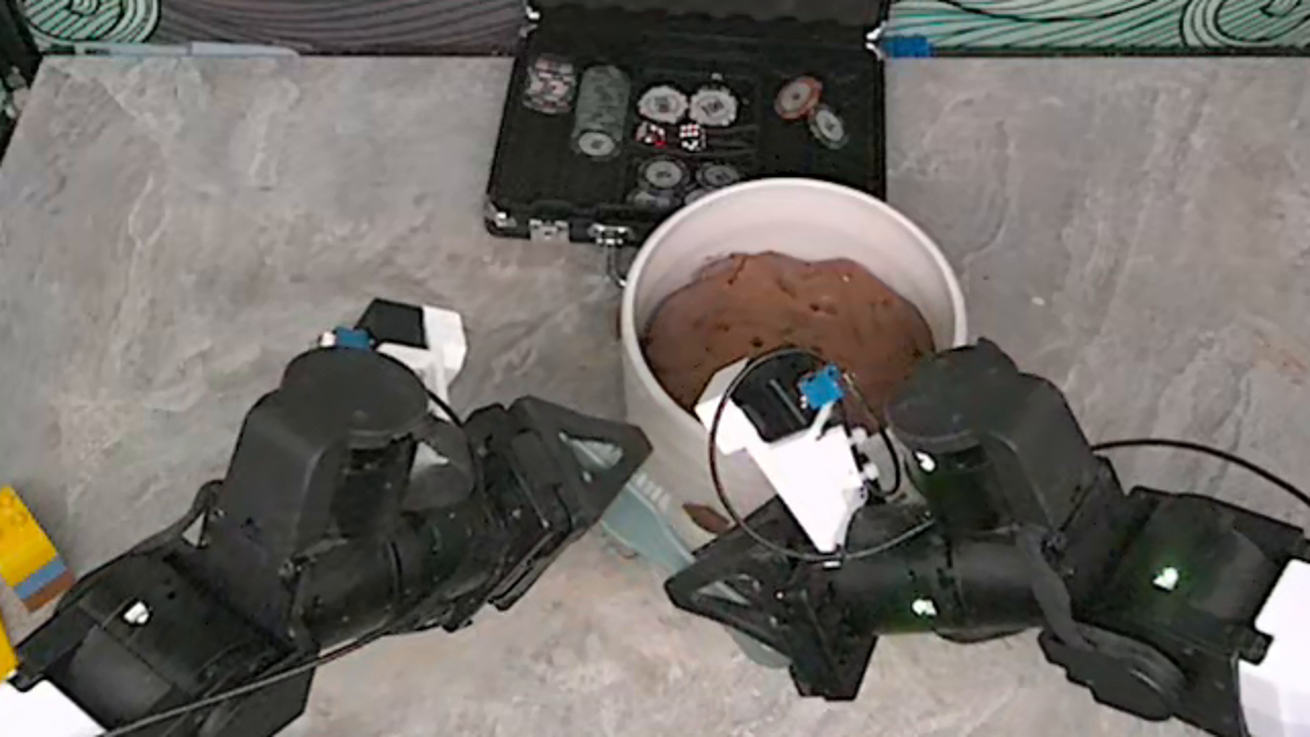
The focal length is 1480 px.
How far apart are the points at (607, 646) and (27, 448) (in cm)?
41.8
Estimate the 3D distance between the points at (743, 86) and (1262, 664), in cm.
73.3
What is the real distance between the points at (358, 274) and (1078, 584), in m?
0.648
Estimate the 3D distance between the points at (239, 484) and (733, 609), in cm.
26.2
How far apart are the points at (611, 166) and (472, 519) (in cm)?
53.0
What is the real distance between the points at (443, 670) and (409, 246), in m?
0.328
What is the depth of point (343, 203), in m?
1.136
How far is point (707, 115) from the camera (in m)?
1.182
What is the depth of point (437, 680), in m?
0.896
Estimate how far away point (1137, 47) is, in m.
1.271
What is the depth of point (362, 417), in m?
0.558
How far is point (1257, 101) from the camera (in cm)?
121.2
